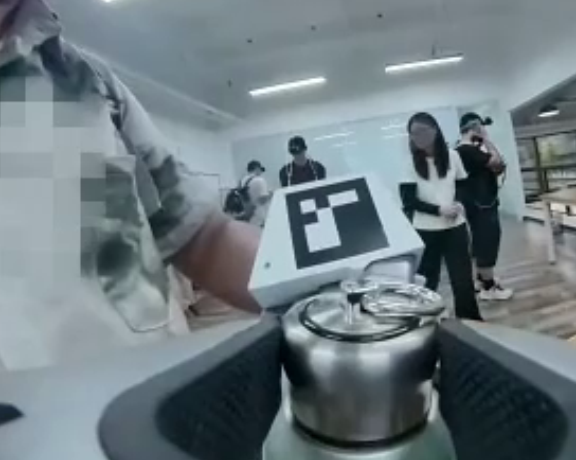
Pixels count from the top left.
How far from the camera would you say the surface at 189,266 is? 42.7 centimeters.
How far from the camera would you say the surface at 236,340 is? 10.3 centimeters.
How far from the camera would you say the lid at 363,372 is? 8.8 centimeters.
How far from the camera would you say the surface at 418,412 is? 10.8 centimeters.
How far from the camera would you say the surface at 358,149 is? 493.4 centimeters.
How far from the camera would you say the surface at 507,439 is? 6.8 centimeters.
